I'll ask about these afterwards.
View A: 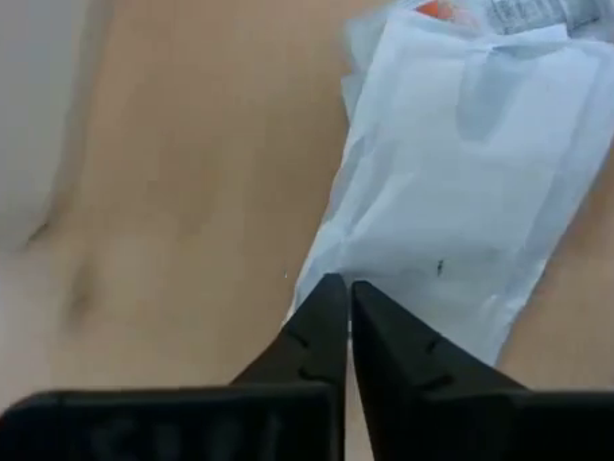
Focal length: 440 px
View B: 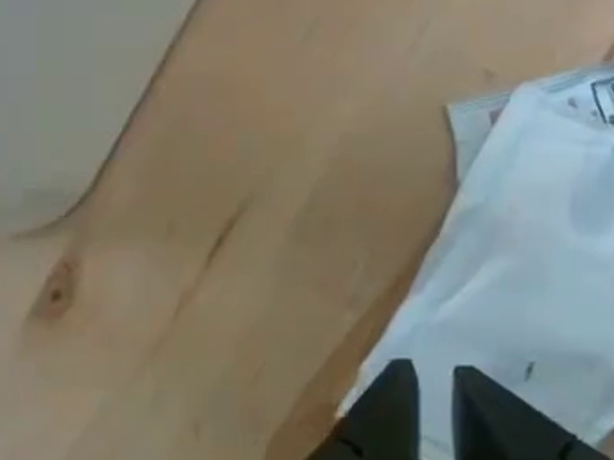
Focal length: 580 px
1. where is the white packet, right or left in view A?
Right
